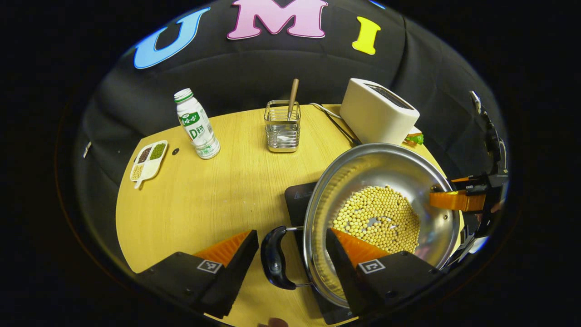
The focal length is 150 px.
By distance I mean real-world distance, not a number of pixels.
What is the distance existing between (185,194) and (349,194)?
1.085 ft

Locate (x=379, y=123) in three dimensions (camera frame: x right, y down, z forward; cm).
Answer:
(20.2, -11.0, 27.2)

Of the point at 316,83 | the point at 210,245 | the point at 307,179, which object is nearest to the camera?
the point at 210,245

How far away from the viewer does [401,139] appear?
0.939ft

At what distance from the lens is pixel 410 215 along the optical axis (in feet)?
0.602

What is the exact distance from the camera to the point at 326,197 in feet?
0.544

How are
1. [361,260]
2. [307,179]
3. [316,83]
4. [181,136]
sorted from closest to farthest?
1. [361,260]
2. [307,179]
3. [181,136]
4. [316,83]

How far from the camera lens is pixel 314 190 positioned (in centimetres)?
14.3

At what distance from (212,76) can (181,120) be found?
11.80 inches

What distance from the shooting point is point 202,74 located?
34.0 cm

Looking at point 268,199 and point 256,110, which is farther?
point 256,110

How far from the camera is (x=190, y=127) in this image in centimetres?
23.9

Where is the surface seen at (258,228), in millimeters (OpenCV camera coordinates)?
(-55, 122, 225)

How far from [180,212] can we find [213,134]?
219 millimetres

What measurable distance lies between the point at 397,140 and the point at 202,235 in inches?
19.15

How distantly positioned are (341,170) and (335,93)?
0.570 metres

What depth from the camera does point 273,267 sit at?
0.307ft

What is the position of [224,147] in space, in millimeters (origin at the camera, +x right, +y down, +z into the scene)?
(-173, -57, 351)

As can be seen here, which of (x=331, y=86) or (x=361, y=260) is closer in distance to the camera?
(x=361, y=260)

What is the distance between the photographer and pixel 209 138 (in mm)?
293

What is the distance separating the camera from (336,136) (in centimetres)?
38.4

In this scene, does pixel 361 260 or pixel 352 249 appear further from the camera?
pixel 352 249

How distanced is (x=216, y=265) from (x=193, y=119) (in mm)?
285
